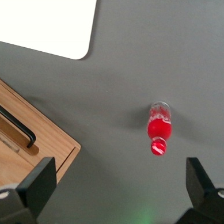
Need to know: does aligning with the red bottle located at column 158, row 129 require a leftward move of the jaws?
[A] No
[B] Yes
[A]
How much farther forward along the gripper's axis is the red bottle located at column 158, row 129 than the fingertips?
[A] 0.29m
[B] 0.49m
[A]
